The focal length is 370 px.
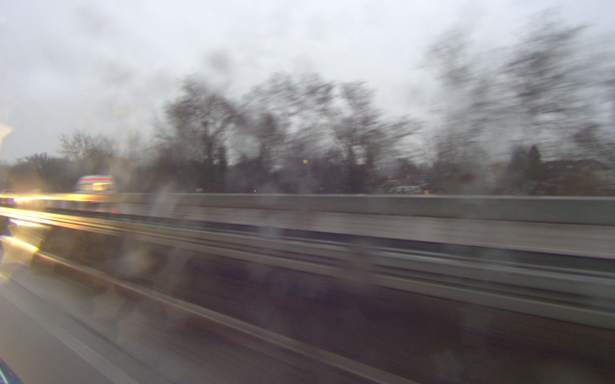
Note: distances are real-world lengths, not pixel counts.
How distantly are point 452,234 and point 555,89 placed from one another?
18.1 m

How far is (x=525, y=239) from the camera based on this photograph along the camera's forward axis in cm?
302

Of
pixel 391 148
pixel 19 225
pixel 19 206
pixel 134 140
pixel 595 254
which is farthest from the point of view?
pixel 134 140

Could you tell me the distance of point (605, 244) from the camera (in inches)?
115

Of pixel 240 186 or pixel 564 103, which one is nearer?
pixel 564 103

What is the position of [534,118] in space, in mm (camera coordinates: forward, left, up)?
(20405, -12132, 3863)

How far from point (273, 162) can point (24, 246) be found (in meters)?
23.5

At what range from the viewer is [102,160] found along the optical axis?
4732cm

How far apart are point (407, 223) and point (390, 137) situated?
19.1 metres

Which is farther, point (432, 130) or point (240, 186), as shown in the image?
point (240, 186)

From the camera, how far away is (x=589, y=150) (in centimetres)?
1609

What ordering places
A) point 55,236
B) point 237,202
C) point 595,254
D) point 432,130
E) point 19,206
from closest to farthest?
point 595,254 → point 55,236 → point 19,206 → point 432,130 → point 237,202

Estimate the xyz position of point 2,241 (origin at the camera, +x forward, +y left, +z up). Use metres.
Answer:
(10.05, 8.43, -1.32)

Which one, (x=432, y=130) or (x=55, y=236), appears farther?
(x=432, y=130)

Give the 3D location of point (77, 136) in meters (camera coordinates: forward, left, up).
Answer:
(55.95, 35.27, 8.31)

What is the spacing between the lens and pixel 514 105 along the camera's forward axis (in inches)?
673

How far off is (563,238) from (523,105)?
16372 mm

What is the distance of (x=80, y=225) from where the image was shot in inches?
329

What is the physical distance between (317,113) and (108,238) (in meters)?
20.7

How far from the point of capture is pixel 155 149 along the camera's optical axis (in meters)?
35.5

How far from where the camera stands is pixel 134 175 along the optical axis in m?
48.8

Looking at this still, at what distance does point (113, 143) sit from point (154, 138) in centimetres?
1212

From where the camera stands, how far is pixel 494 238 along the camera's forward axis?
126 inches
